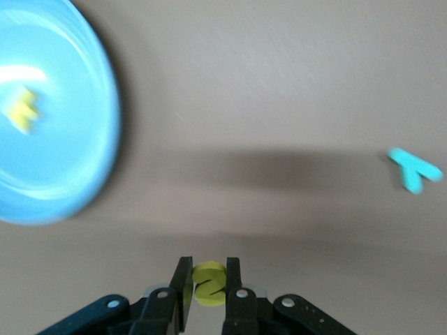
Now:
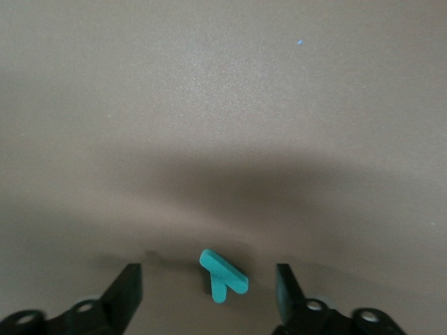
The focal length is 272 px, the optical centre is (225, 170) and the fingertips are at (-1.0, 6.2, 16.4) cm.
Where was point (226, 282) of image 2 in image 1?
[417, 169]
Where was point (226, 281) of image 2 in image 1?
[416, 168]
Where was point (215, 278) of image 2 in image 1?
[406, 167]
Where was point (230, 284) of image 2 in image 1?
[422, 171]
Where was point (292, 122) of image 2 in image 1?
out of view
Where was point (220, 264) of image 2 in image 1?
[407, 155]
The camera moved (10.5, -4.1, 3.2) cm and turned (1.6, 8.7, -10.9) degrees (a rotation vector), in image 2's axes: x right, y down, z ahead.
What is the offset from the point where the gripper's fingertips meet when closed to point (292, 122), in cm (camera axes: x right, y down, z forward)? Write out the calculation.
In image 1: out of view, so can't triangulate
Depth: about 15.8 cm
Right of the camera = (x - centre x) * depth / focal length = (292 - 225) * 15.8 / 272 = 3.9 cm
Down from the camera = (y - centre y) * depth / focal length = (122 - 170) * 15.8 / 272 = -2.8 cm
From the fingertips = (right, down, depth) - fingertips = (3.9, -2.8, 15.8) - (-1.0, 6.2, 16.4) = (4.9, -9.0, -0.6) cm
Between the fingers? no
